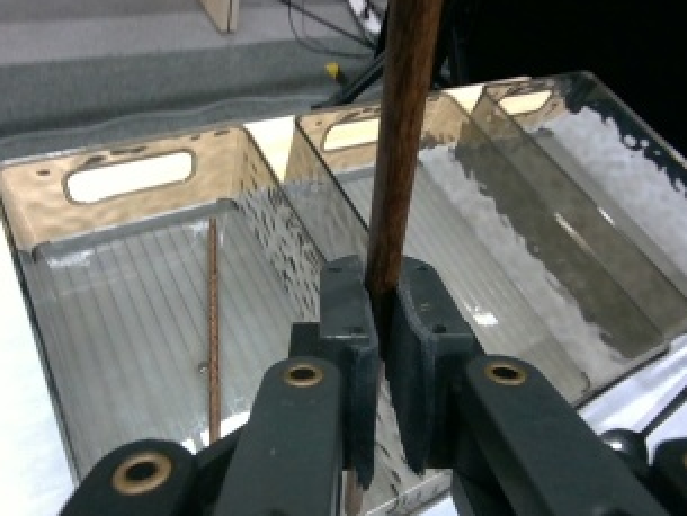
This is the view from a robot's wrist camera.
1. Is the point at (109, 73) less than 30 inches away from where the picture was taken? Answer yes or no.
no
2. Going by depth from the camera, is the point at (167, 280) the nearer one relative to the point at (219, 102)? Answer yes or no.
yes
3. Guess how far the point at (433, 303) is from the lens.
3.5 inches
